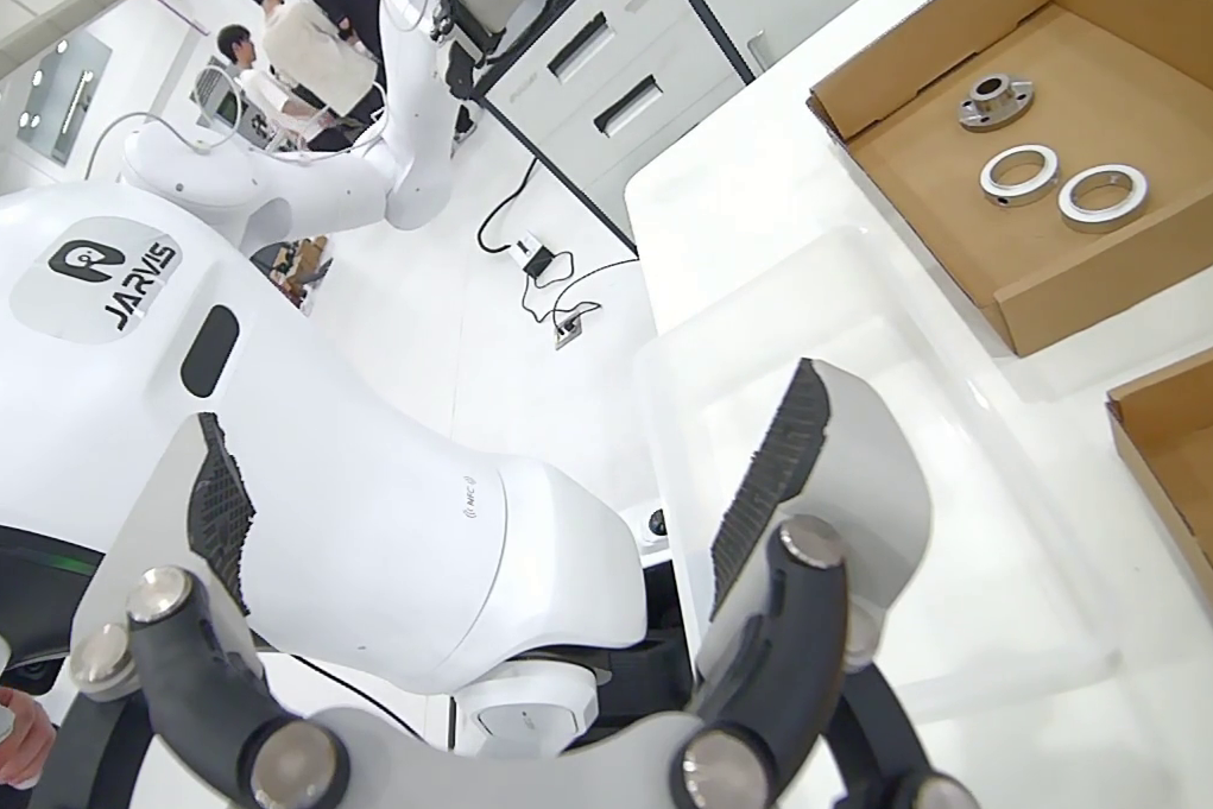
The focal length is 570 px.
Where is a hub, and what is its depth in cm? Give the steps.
Pixel: (994, 102)
Opposite edges: (960, 122), (1028, 81)
Span in pixels = √((1028 - 960)² + (122 - 81)²) = 79 px
Real span ≈ 5.9 cm
Depth = focal length · real span / span in pixels = 570 · 5.9 / 79 = 42.6 cm
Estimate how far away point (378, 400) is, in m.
0.466
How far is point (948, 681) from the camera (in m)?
0.312
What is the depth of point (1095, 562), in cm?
28.8
